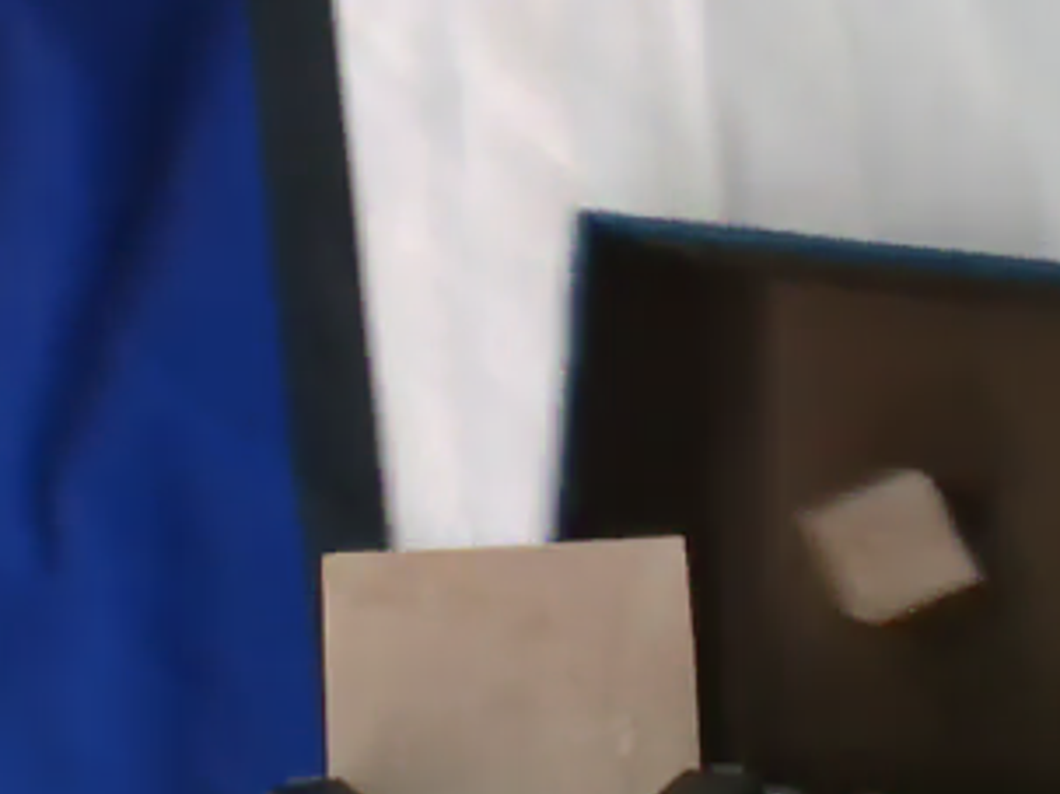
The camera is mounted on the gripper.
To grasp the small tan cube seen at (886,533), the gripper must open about 3.3 centimetres.
